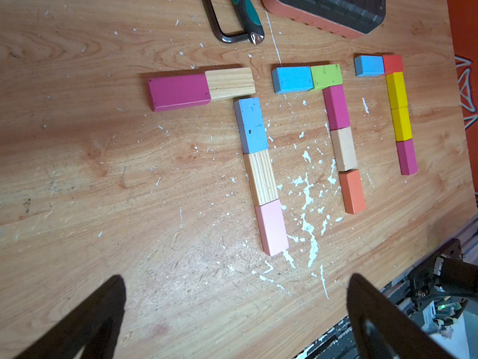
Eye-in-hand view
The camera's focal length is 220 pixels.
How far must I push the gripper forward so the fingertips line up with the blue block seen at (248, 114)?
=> 19.3 centimetres
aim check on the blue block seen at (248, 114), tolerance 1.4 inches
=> yes
